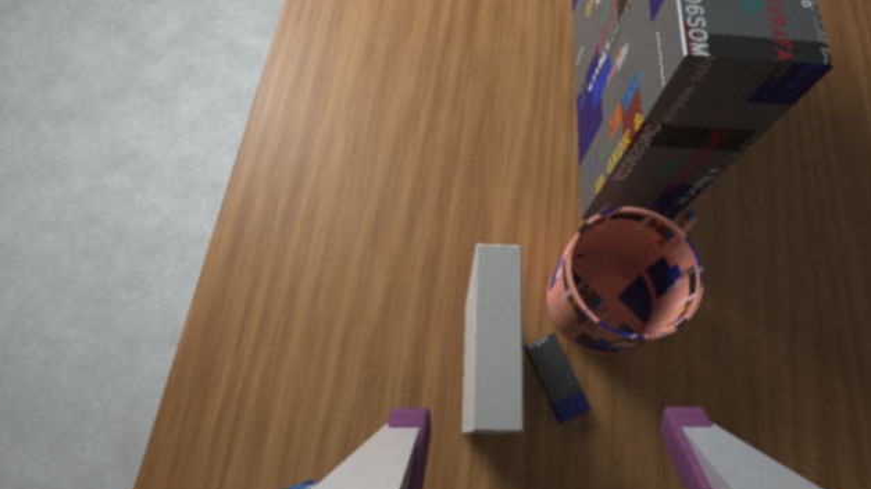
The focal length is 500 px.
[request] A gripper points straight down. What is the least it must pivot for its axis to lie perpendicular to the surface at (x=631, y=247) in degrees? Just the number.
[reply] 88
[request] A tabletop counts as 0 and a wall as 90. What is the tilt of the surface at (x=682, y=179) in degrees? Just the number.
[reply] 90
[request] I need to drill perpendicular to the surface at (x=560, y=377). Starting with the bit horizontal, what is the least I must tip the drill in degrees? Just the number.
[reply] 90
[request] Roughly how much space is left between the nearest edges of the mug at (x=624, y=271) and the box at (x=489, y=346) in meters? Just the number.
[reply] 0.03
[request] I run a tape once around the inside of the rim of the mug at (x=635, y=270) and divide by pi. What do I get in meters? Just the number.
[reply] 0.07
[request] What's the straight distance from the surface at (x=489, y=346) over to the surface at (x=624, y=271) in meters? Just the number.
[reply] 0.17
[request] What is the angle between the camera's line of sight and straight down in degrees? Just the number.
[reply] 21
